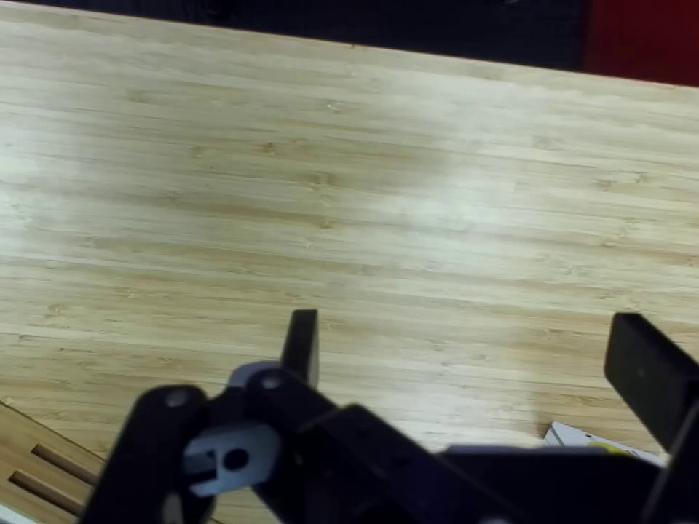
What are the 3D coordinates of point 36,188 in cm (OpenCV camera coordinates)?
(-18.5, -4.3, 32.2)

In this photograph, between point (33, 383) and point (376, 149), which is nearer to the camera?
point (376, 149)

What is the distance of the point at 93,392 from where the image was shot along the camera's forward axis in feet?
1.194

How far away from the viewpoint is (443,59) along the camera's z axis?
11.72 inches

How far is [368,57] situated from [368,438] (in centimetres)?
25.3

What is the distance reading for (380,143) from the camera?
12.27 inches

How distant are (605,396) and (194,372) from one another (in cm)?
28.0

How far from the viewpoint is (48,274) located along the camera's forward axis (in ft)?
1.110

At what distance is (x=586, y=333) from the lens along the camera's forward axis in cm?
34.8

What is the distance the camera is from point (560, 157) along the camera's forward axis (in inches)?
12.33

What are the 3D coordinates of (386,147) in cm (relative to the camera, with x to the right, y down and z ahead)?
(2.2, -6.7, 31.2)

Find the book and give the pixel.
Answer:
[566,436]

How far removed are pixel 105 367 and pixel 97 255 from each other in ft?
0.254

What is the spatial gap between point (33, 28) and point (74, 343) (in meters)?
0.189

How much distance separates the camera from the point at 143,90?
304mm

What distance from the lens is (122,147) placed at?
31.4 cm

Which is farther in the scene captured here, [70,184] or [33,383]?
[33,383]

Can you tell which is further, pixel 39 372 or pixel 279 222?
pixel 39 372
